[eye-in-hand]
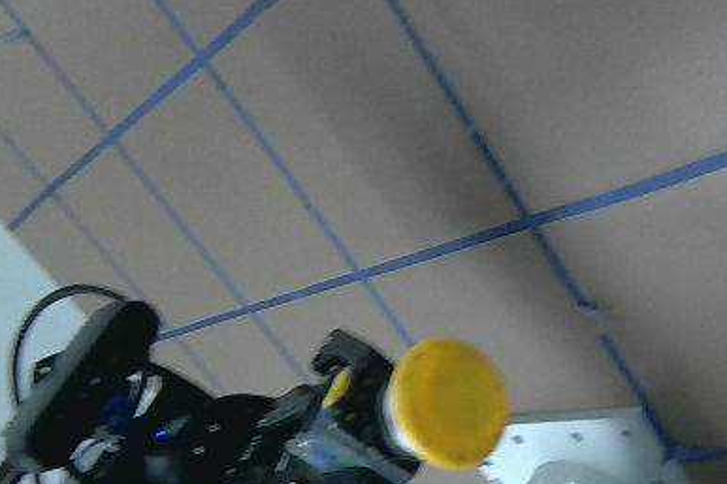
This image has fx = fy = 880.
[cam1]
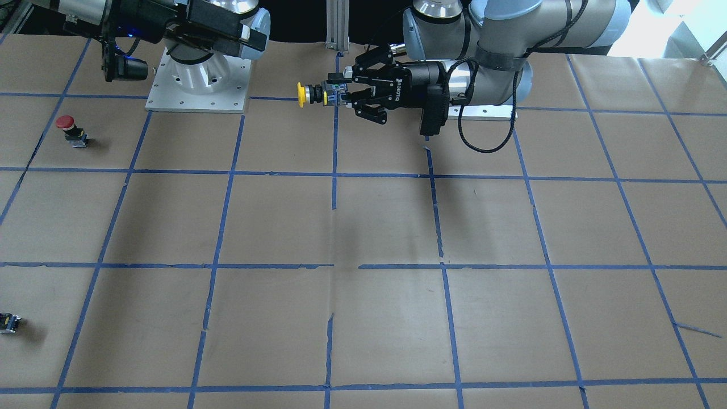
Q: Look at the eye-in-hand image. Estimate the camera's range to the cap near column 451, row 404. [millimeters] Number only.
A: 344
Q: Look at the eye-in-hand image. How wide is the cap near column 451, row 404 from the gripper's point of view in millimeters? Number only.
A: 48
